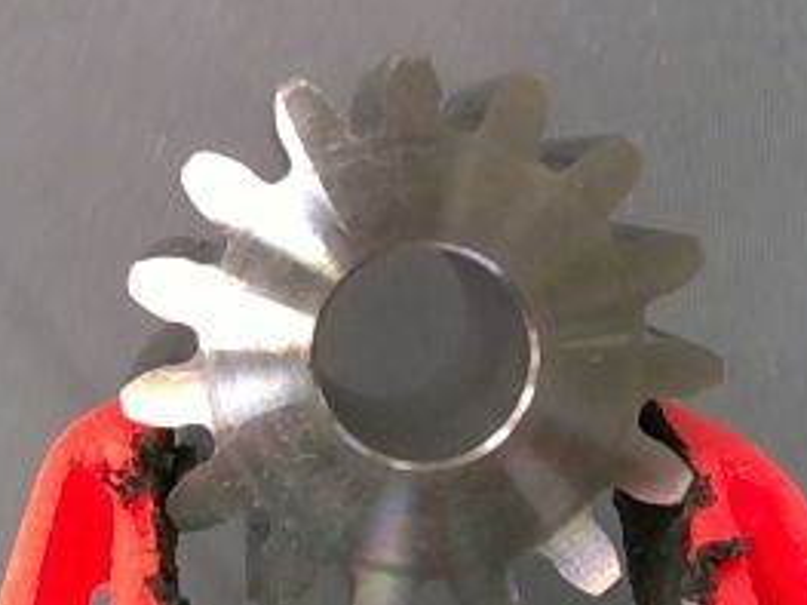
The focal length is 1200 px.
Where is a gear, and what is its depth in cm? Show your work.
Pixel: (335, 477)
Edge pixels: (200, 527), (615, 205)
Apparent size = √((615 − 200)² + (527 − 205)²) = 525 px
Real size ≈ 3.6 cm
Depth = focal length × real size ÷ apparent size = 1200 × 3.6 ÷ 525 = 8.2 cm
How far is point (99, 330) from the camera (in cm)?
17.4
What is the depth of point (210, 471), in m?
0.081
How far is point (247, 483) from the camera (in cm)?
8.0
